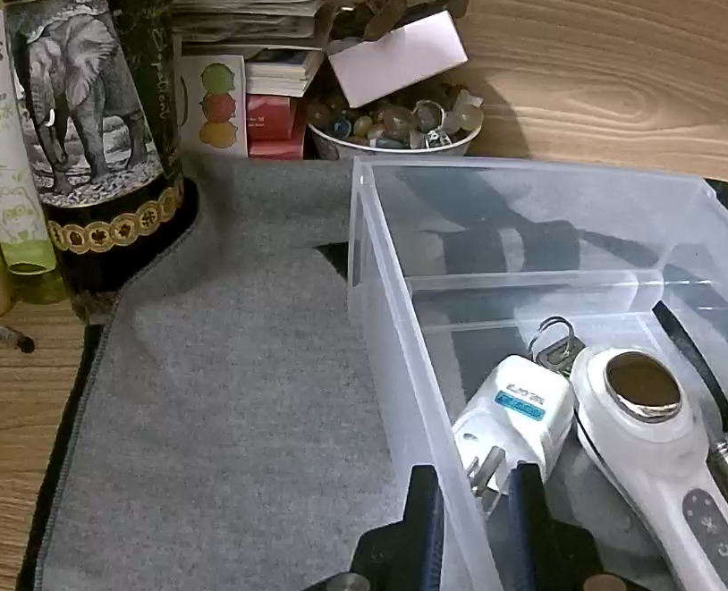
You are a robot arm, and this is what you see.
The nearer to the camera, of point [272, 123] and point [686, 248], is point [686, 248].
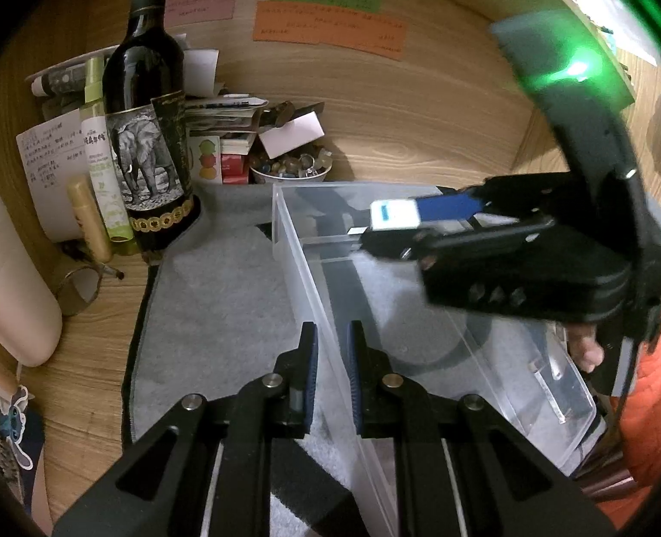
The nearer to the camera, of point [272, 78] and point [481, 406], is point [481, 406].
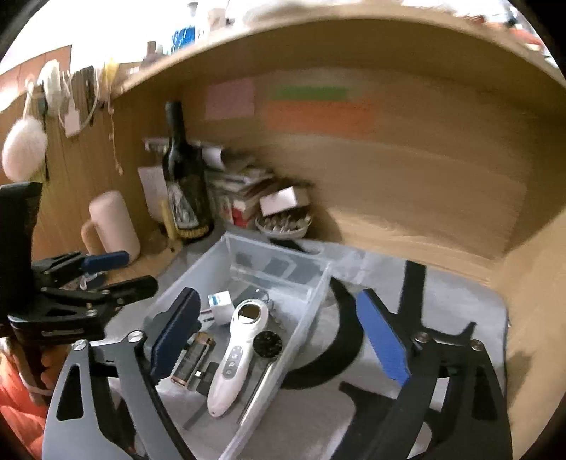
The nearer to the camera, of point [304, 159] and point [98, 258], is point [98, 258].
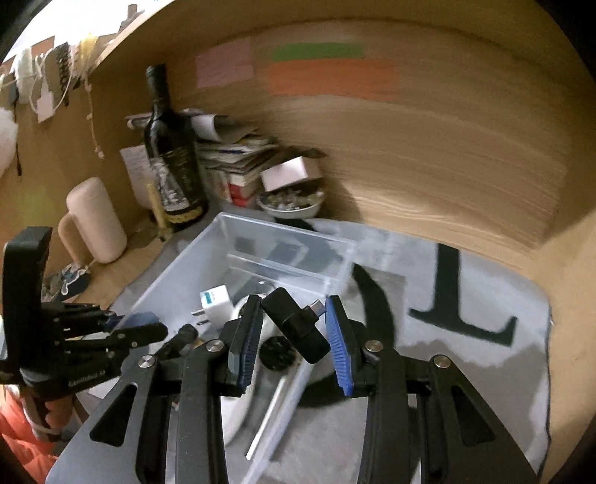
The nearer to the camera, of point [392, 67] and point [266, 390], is point [266, 390].
